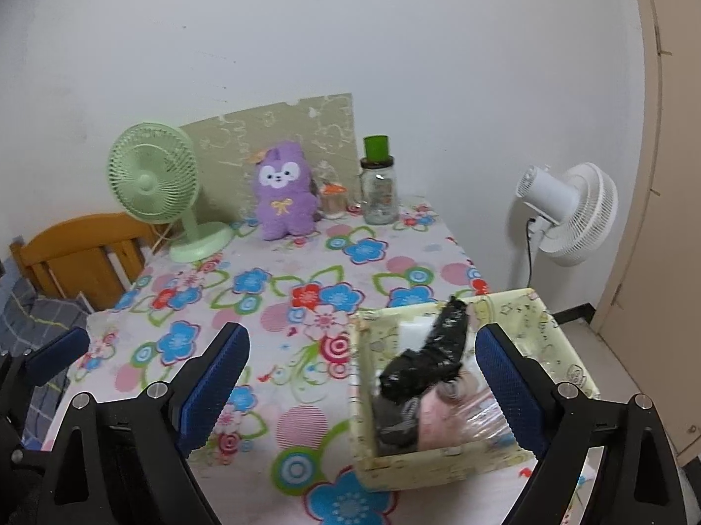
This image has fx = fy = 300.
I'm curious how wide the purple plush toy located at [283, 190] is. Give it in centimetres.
12.8 cm.
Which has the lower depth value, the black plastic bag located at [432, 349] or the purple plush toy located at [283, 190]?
The black plastic bag.
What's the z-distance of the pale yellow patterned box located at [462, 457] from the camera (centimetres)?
15.5 cm.
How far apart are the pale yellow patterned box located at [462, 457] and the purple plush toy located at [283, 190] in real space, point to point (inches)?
23.2 in.
